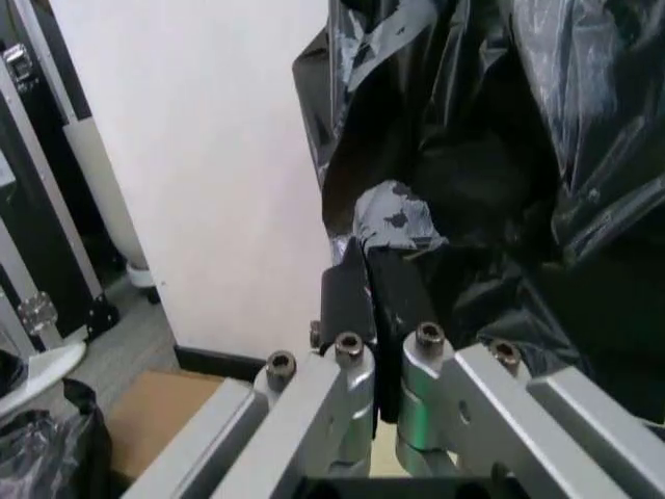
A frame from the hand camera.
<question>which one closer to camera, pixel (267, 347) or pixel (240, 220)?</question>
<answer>Between pixel (267, 347) and pixel (240, 220), the one closer to the camera is pixel (240, 220).</answer>
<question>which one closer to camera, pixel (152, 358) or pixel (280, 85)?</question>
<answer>Between pixel (152, 358) and pixel (280, 85), the one closer to the camera is pixel (280, 85).</answer>
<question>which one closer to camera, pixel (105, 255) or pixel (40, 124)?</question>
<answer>Between pixel (105, 255) and pixel (40, 124), the one closer to the camera is pixel (40, 124).</answer>
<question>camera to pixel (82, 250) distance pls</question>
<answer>Relative to the camera, pixel (82, 250) sits at a depth of 1072 millimeters.</answer>
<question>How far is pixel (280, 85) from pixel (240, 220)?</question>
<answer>Measured point to point, pixel (280, 85) and pixel (240, 220) are 210 millimeters apart.</answer>
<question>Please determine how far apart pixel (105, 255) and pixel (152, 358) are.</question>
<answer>distance from pixel (105, 255) to pixel (152, 358) is roughly 719 millimeters</answer>
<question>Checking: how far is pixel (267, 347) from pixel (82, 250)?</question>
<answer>The distance separating pixel (267, 347) and pixel (82, 250) is roughly 763 millimeters.</answer>
